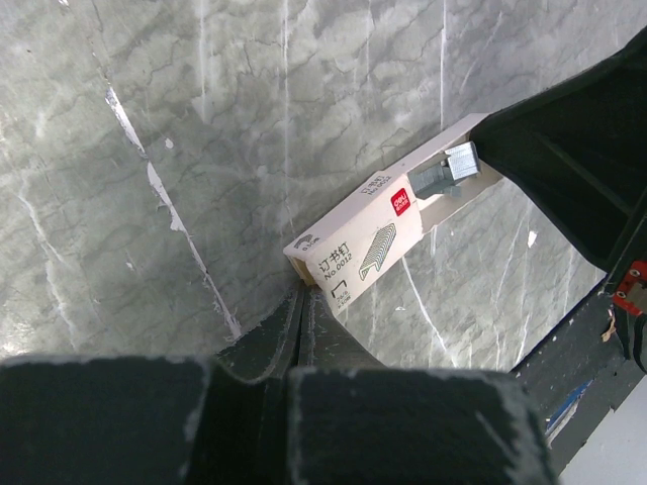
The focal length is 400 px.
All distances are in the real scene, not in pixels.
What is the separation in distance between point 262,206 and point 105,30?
6.8 cm

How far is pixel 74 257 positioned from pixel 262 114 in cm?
7.3

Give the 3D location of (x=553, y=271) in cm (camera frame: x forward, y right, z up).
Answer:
(24.8, 14.6, -1.7)

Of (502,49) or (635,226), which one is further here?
(502,49)

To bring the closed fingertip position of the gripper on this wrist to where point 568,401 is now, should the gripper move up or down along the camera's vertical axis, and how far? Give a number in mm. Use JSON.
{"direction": "down", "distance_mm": 95}

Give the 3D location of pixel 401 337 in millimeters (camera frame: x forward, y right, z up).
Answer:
(187, 38, -44)

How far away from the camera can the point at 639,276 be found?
10.7cm

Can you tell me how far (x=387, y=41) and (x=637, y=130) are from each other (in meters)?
0.09

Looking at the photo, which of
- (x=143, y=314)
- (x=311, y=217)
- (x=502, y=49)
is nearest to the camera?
(x=143, y=314)

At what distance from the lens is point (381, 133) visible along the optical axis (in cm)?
16.2

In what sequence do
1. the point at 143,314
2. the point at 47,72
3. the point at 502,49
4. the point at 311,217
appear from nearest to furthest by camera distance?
the point at 47,72 < the point at 143,314 < the point at 311,217 < the point at 502,49

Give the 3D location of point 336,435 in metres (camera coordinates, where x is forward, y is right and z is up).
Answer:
(0.031, 0.001, -0.015)

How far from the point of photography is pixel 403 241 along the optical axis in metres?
0.15

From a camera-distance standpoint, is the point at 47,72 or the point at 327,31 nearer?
the point at 47,72

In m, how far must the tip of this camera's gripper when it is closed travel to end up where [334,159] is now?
0.05

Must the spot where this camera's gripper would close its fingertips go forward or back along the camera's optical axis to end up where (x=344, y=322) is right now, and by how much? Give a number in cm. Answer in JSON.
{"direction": "forward", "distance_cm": 1.9}

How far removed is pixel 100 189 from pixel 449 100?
14.7 cm

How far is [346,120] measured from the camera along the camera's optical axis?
152 mm

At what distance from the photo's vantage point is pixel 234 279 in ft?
0.46

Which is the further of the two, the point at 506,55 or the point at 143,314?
the point at 506,55

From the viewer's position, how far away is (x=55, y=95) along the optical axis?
105 millimetres

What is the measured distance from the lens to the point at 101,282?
118 mm

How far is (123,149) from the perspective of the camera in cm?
11.5

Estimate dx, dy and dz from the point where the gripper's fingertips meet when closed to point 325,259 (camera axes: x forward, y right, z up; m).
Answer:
(-0.015, 0.007, 0.013)

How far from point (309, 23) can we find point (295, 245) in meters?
0.08

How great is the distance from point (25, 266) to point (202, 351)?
0.06 meters

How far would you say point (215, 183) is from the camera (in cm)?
13.1
